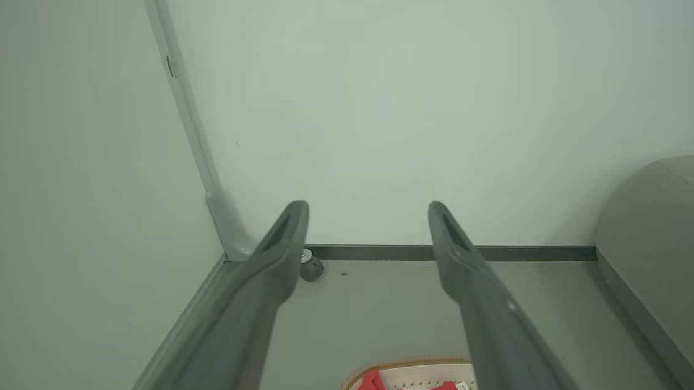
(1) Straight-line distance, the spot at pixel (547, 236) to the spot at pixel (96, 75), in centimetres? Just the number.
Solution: 91.0
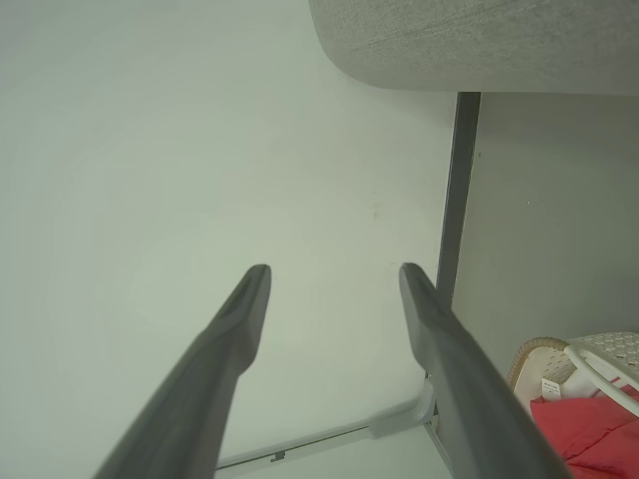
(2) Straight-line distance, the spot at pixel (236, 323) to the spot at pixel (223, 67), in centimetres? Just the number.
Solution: 50.8
